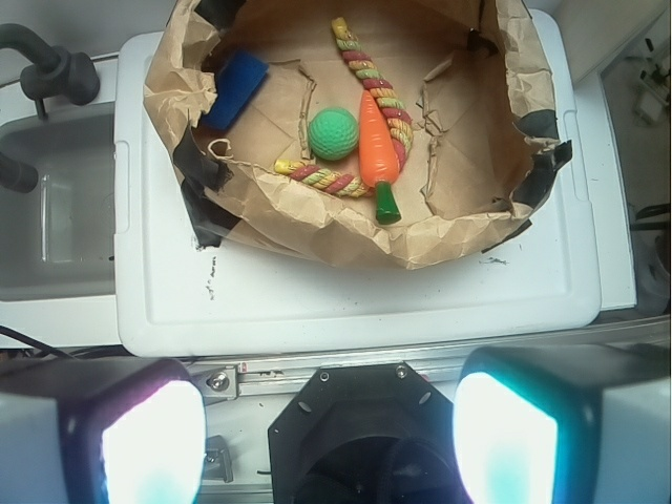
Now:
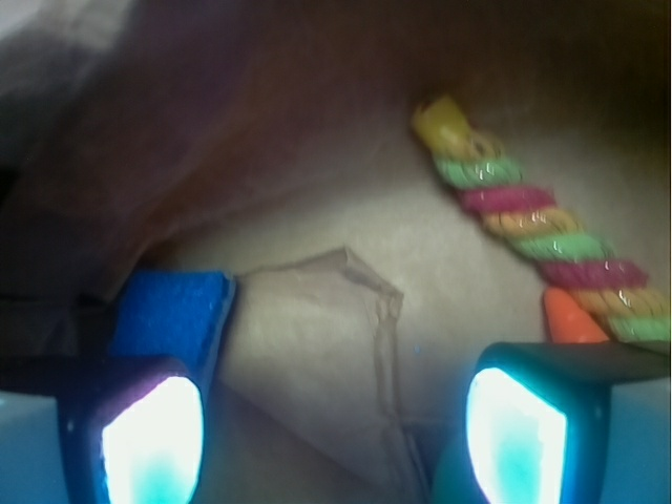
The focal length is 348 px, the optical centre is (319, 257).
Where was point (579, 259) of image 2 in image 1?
[372, 78]
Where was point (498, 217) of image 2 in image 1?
[351, 62]
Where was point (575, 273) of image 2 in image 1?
[370, 83]
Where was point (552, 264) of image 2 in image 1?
[365, 80]
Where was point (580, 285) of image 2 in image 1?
[371, 87]
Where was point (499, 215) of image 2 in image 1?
[352, 61]
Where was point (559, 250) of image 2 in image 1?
[367, 74]
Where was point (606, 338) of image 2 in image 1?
[375, 104]
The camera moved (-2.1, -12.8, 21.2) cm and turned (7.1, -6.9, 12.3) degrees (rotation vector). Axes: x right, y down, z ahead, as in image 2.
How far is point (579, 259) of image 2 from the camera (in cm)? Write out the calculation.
Same point in image 1: (372, 78)
Lens distortion: too large to triangulate
Depth ≈ 9.3 cm
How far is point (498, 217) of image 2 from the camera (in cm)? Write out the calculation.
Same point in image 1: (351, 62)
Lens distortion: small
Without the rotation = (351, 62) rotated by (-7.1, 6.9, -12.3) degrees = (354, 107)
Disparity in x = 354 - 498 = -144 px
Pixels from centre = 354 - 319 = 35 px
Depth = (focal length × move right - pixels from centre × move ahead) / disparity = (348 × (-2.1) - 35 × 21.2) / (-144) = (-730.8 - 742) / (-144) = -1472.8 / (-144) = 10.2 cm
